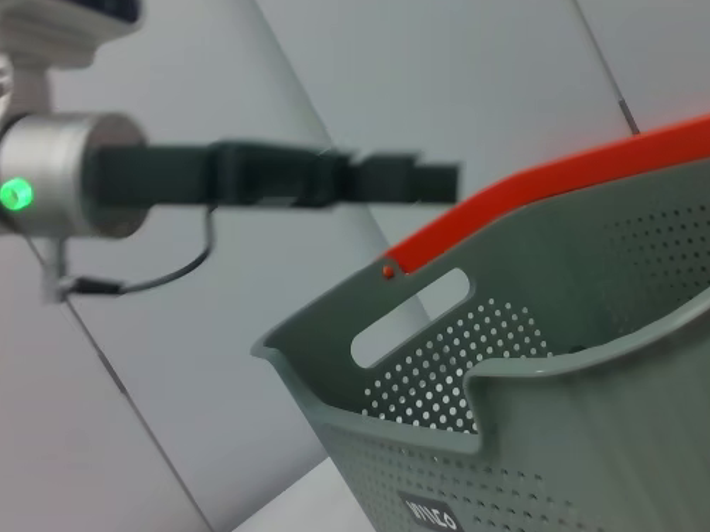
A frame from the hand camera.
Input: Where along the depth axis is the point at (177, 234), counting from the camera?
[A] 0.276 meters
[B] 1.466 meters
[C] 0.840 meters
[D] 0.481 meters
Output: [C] 0.840 meters
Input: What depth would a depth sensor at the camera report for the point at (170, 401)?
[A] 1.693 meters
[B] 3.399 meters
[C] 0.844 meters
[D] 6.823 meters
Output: [C] 0.844 meters
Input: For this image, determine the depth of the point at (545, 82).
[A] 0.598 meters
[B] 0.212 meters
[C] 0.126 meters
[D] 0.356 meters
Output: [A] 0.598 meters
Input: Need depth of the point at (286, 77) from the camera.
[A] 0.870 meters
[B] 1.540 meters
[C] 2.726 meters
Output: [A] 0.870 meters
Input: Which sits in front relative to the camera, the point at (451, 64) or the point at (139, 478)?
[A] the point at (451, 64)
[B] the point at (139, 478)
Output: [A] the point at (451, 64)
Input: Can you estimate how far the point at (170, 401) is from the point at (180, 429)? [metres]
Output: 0.030 meters
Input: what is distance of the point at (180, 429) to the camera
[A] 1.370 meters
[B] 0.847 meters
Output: [B] 0.847 meters
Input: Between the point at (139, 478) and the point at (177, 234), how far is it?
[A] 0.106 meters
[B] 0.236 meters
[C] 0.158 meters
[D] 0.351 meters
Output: [B] 0.236 meters
